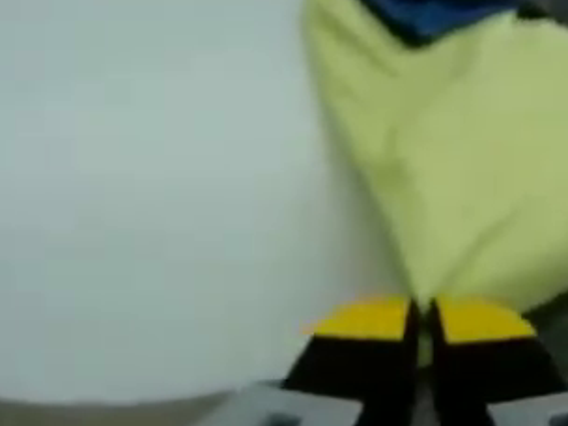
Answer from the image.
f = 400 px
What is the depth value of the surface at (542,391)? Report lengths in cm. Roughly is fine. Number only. 6
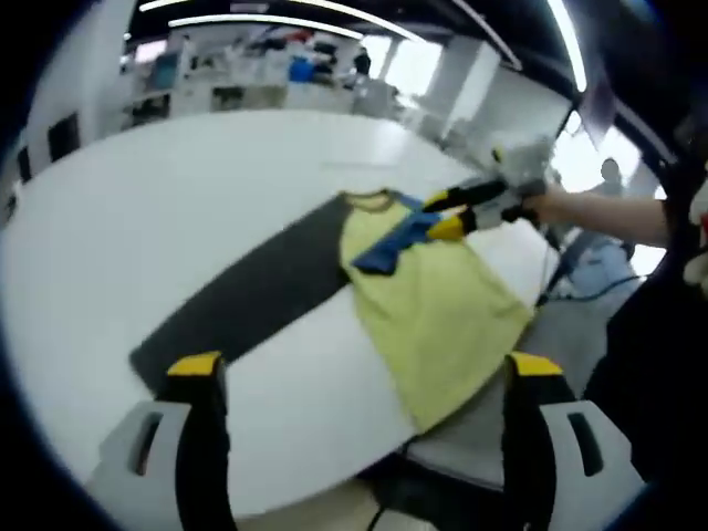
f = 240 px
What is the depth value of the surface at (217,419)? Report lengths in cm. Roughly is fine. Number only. 6
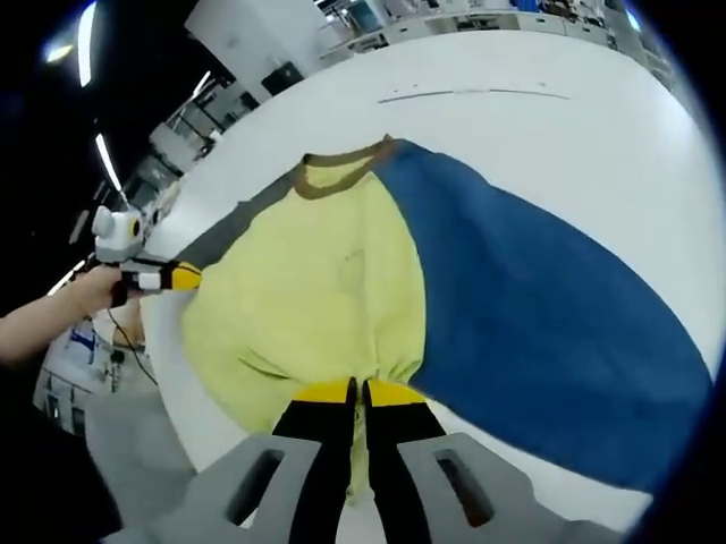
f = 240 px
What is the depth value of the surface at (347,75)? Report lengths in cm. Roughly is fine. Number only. 50
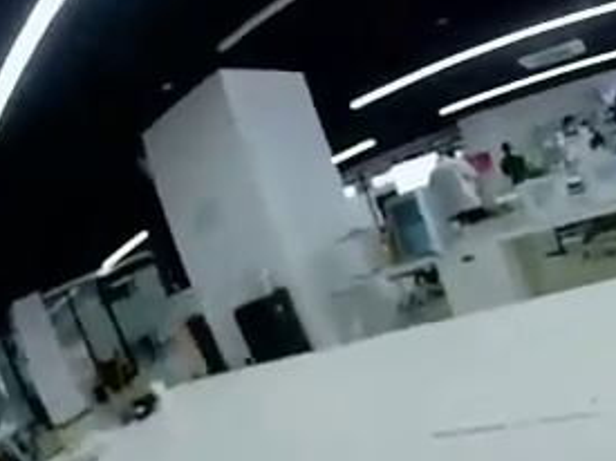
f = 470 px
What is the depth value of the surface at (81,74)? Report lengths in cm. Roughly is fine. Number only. 298
